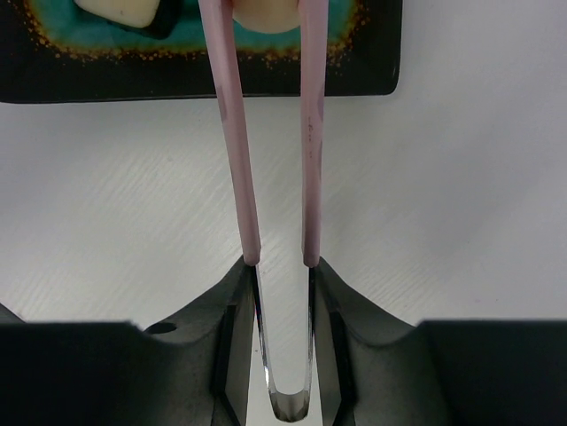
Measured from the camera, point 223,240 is 21.8 centimetres away.
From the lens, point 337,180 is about 20.5 centimetres away.
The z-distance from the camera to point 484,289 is 21.7 centimetres.
